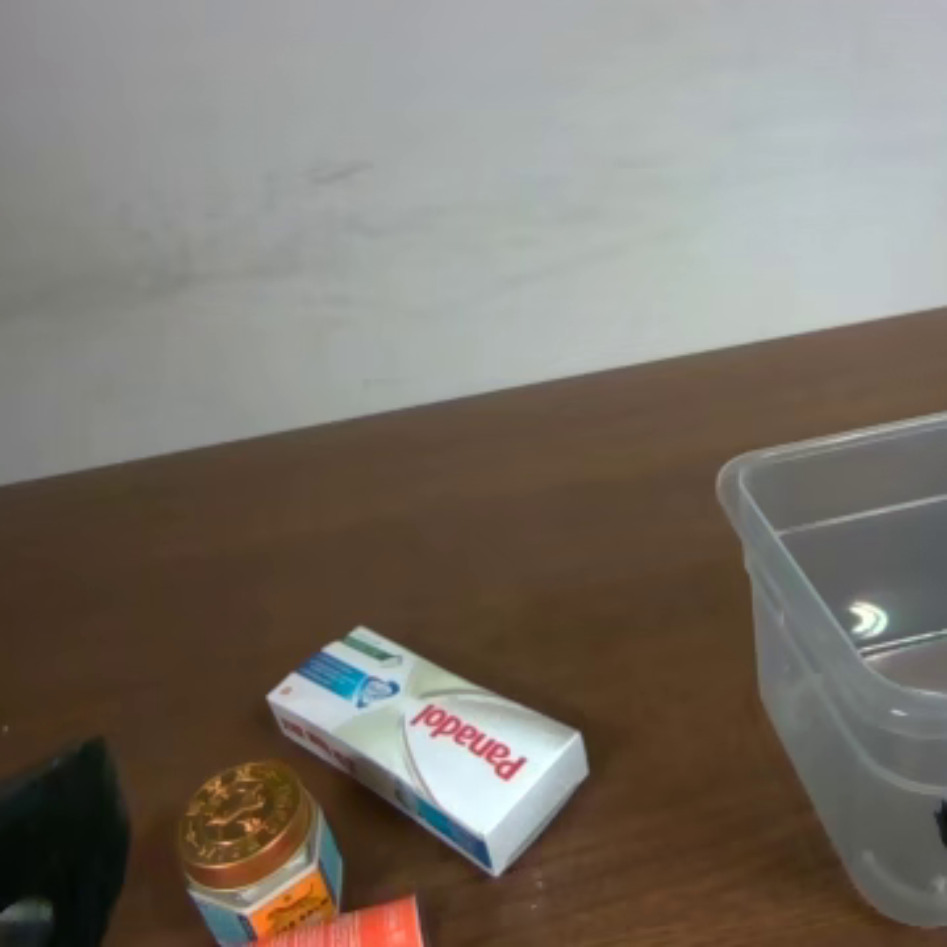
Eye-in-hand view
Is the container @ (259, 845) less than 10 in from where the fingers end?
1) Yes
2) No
1) Yes

